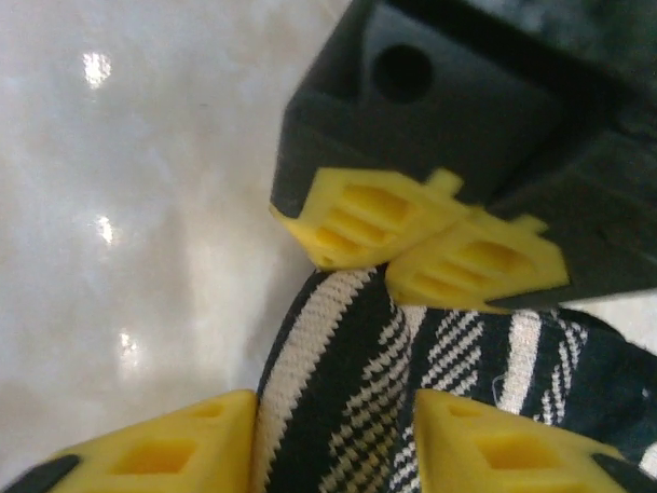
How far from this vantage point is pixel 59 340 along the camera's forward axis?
0.291 feet

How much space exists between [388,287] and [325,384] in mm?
24

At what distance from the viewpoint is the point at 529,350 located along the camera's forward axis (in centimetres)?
13.3

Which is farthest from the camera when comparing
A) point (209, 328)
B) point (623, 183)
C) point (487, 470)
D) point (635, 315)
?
point (635, 315)

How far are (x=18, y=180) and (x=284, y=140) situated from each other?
0.227 feet

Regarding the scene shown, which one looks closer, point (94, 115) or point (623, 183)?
point (623, 183)

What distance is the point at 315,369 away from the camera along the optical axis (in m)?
0.086

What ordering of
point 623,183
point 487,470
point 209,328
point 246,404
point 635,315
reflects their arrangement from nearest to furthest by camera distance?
point 623,183 < point 487,470 < point 246,404 < point 209,328 < point 635,315

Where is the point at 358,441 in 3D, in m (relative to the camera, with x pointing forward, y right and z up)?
(0.084, 0.006, -0.039)

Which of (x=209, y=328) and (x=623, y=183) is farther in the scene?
(x=209, y=328)

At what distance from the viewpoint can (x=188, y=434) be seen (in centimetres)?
7.0

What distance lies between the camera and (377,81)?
0.040 m

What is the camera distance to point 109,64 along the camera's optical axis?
99mm

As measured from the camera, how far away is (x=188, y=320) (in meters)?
0.102

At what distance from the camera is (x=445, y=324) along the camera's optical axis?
0.411ft

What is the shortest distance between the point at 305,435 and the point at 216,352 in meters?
0.034

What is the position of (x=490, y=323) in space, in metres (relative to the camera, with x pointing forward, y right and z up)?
(0.130, 0.050, -0.024)

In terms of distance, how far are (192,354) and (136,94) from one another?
0.063 metres

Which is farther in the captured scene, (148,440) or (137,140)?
(137,140)

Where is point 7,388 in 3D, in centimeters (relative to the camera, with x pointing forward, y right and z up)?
(8.4, -6.4, -2.8)

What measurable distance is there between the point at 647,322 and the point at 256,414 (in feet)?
0.712

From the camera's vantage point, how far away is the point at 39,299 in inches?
3.45
